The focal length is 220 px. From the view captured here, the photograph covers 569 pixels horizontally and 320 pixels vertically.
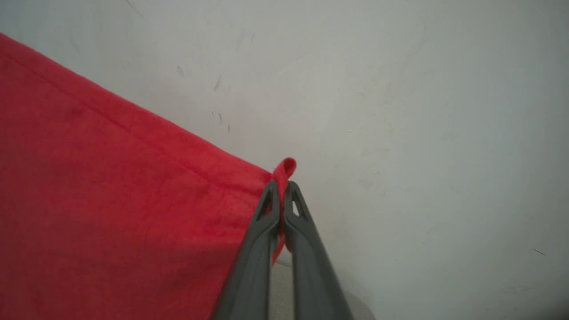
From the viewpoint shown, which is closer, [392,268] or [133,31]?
[133,31]

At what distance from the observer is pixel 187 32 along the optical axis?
31.4 centimetres

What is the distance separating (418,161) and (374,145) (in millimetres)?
80

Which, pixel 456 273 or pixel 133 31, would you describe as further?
pixel 456 273

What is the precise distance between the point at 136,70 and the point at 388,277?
68.2 cm

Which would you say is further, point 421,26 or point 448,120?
point 448,120

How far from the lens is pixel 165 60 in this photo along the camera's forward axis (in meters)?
0.340

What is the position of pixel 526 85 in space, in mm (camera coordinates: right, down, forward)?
(327, -99, 277)

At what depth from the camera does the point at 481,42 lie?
10.38 inches

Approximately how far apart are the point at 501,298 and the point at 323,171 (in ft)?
1.895

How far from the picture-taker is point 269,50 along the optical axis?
309 mm

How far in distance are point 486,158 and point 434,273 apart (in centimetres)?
30.8

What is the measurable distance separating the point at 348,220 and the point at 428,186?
0.161m

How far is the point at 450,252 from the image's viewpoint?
17.91 inches

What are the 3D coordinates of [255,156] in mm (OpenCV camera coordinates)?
(-51, -4, 405)

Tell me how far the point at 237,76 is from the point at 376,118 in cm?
22.2

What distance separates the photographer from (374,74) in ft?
0.998

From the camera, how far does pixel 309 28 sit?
0.288 meters

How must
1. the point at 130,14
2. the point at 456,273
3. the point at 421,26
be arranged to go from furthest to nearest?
the point at 456,273
the point at 130,14
the point at 421,26

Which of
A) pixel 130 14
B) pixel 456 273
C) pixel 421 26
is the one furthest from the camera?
pixel 456 273

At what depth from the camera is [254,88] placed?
340 millimetres

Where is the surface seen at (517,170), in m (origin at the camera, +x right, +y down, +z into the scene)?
(0.384, 0.018, 0.343)

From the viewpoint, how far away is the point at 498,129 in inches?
12.40
